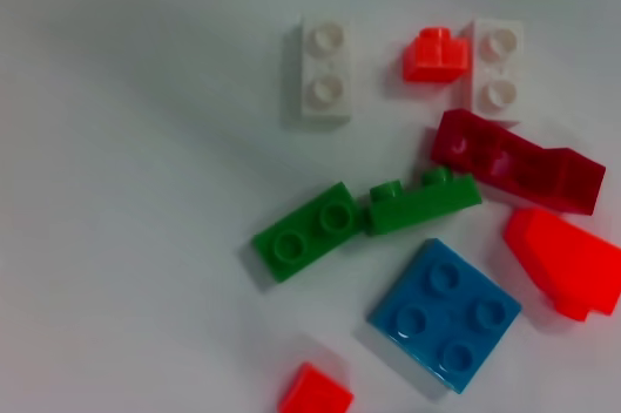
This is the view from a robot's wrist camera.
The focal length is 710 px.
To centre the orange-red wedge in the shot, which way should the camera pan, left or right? right
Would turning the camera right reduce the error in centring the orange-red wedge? yes
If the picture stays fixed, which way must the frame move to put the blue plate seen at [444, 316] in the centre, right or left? right
